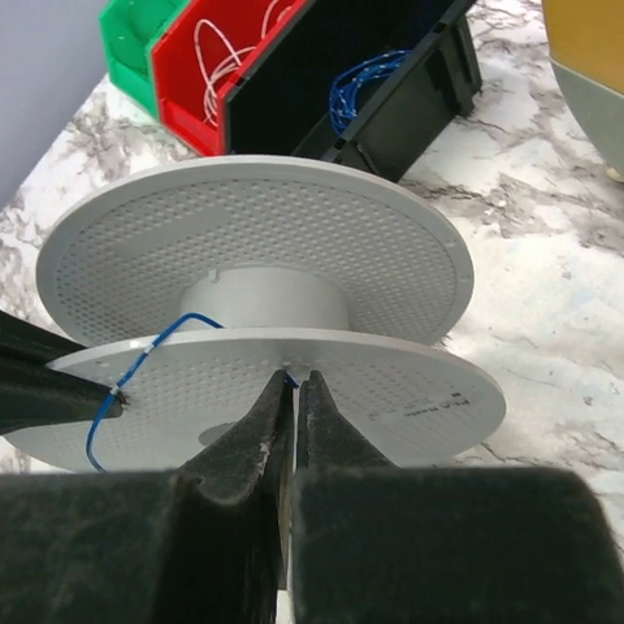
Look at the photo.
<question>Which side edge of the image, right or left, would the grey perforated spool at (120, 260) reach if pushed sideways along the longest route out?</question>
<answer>right</answer>
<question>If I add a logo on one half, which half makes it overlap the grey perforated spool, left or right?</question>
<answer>left</answer>
